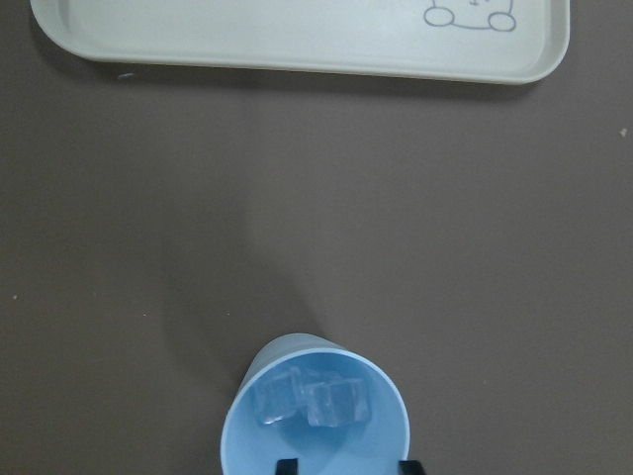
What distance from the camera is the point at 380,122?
27.4cm

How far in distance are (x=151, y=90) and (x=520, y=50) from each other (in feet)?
0.735

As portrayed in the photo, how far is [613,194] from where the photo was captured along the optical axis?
0.297 meters

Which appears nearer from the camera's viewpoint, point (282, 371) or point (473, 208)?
point (282, 371)

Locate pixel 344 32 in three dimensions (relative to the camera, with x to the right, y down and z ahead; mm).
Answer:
(16, -122, 270)

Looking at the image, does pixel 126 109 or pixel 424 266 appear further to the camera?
pixel 424 266

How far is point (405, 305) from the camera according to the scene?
10.86 inches

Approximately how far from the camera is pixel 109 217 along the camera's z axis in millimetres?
252

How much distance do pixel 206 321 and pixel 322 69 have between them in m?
0.157

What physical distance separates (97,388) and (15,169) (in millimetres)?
126

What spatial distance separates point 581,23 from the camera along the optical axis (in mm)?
295

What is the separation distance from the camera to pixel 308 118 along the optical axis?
268 mm

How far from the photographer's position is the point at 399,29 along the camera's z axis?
0.275 meters

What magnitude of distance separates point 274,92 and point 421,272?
0.450ft

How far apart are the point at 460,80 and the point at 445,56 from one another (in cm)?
1.8

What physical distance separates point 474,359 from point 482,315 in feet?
0.091

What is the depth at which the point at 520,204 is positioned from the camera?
287mm

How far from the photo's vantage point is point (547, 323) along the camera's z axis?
0.289 m

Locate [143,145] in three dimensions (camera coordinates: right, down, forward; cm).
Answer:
(-9.6, -5.2, 25.5)

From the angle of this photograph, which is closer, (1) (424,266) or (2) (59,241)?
(2) (59,241)

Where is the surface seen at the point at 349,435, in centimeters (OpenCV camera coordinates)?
(1.7, 10.2, 23.9)
